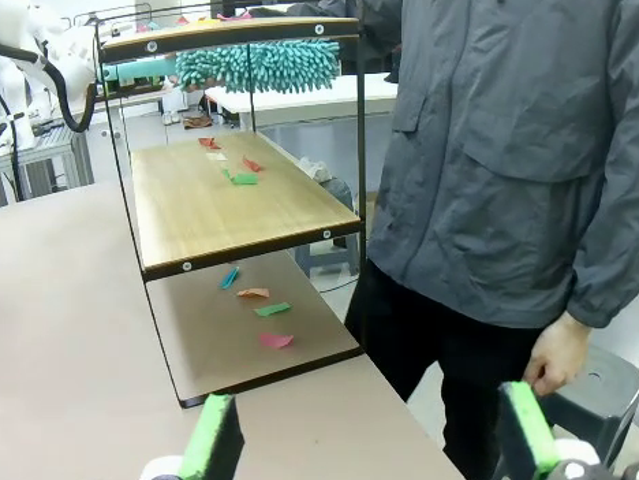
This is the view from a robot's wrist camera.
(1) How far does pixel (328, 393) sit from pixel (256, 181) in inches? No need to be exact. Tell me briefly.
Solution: Just about 10 in.
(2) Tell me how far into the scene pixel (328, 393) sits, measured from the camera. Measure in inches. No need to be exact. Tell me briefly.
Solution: 19 in, roughly.
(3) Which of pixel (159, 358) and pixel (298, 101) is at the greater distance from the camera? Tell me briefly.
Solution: Probably pixel (298, 101).
